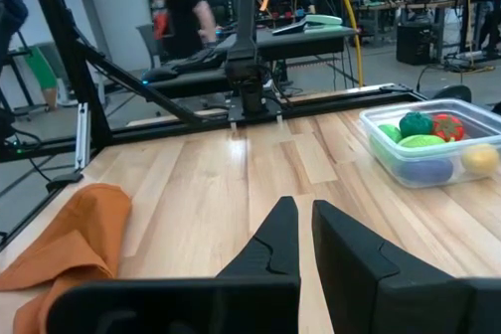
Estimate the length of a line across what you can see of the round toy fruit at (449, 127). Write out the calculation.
Real size ≈ 4.4 cm
Edges: (433, 127), (463, 127)
Size in pixels = 463 − 433 = 30 px
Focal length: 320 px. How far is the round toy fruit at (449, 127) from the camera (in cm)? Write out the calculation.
Distance = focal length × real size ÷ size in pixels = 320 × 4.4 ÷ 30 = 46.9 cm
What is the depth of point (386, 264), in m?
0.064
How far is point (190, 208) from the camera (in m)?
0.467
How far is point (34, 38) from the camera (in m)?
4.517
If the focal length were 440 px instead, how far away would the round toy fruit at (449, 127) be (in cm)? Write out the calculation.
Distance = focal length × real size ÷ size in pixels = 440 × 4.4 ÷ 30 = 64.5 cm
